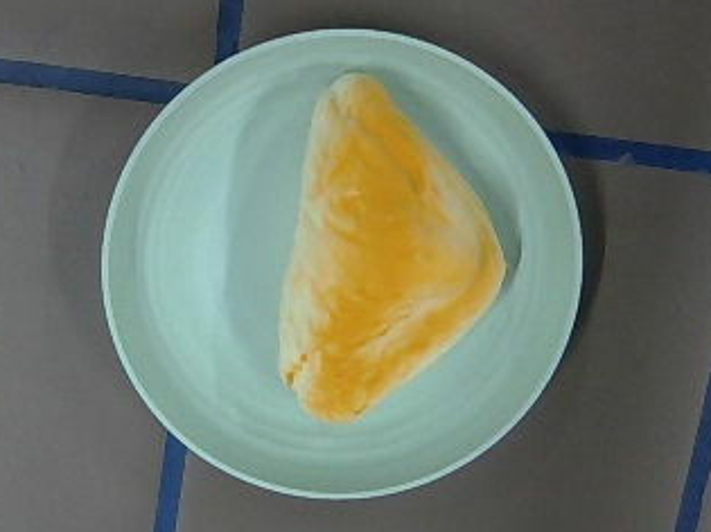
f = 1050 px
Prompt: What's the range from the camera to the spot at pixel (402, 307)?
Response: 424mm

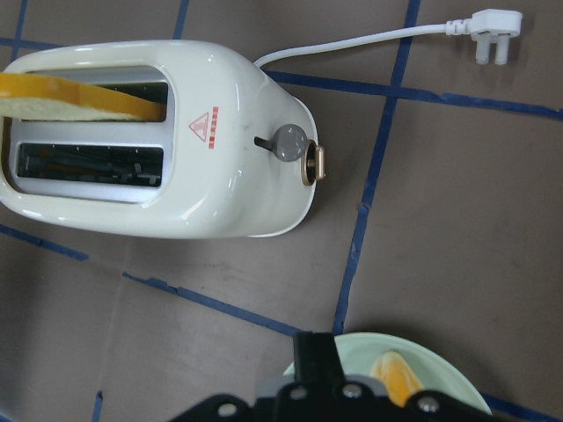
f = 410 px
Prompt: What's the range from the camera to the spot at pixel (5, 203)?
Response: 304mm

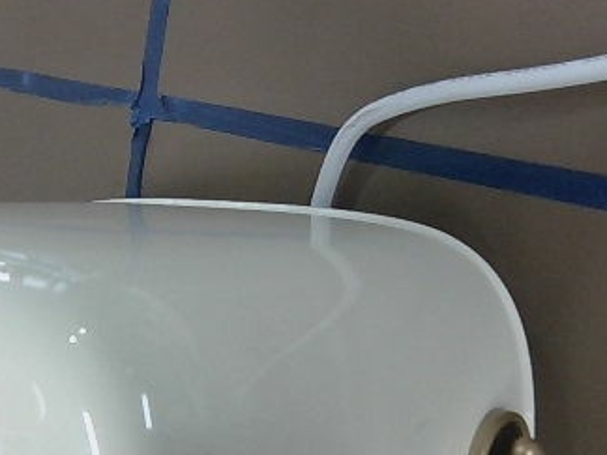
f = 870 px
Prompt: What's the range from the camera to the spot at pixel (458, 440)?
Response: 211mm

